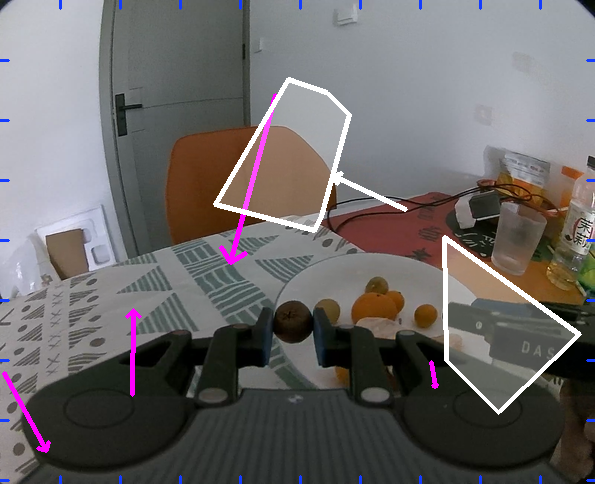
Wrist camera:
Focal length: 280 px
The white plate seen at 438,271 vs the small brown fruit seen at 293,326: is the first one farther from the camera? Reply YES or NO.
YES

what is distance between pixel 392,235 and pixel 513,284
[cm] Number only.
22.8

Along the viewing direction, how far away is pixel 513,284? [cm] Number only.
32.5

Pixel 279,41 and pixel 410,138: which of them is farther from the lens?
pixel 279,41

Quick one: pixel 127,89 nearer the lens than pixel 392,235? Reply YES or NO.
NO

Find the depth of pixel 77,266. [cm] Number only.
120.0

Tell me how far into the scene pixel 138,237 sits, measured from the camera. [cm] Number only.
143.9

